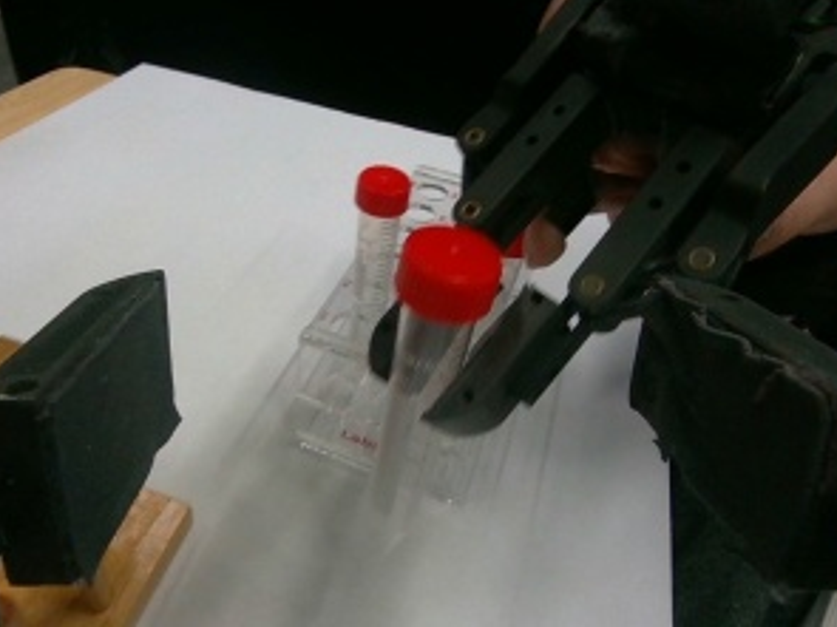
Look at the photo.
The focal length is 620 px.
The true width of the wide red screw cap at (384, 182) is 20 millimeters.
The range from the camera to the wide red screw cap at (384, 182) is 231 millimeters.
